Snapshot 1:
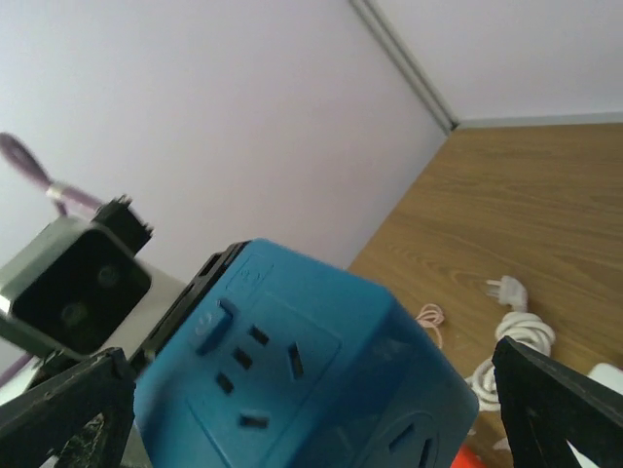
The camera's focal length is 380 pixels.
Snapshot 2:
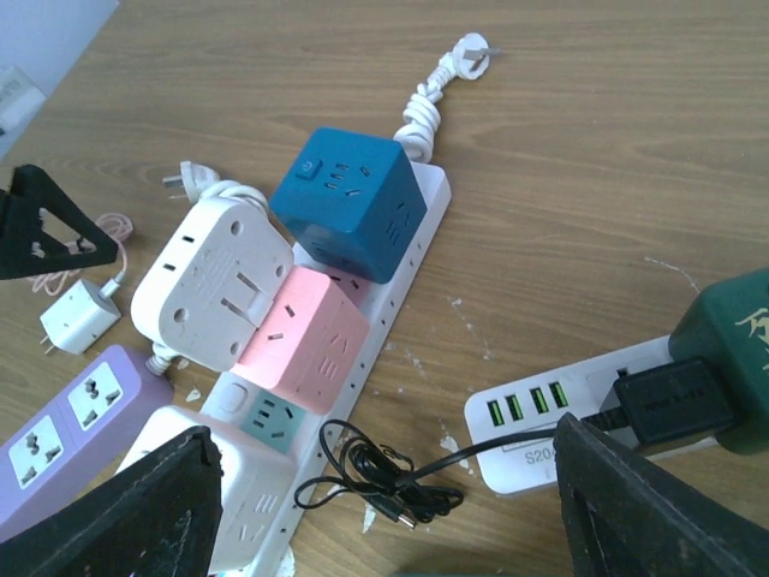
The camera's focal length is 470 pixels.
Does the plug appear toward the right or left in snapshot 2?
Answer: left
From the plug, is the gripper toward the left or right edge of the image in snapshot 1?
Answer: left
